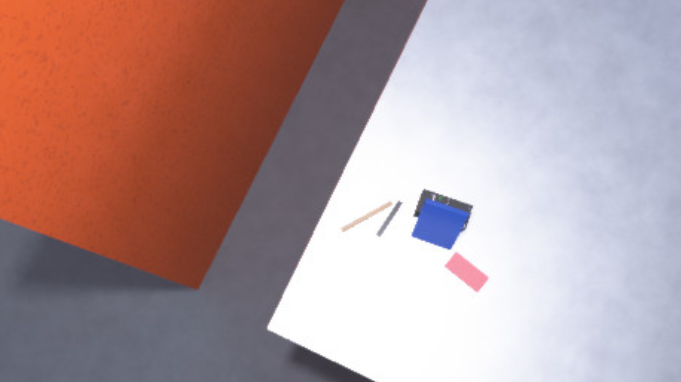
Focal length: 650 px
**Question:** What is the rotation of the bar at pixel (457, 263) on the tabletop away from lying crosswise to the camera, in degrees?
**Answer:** 39 deg

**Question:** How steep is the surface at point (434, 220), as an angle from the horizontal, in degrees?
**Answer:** 58 deg

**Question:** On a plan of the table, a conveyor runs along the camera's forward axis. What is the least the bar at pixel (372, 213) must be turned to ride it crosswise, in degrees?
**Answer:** 29 deg

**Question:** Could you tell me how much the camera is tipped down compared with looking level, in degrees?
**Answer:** 77 deg

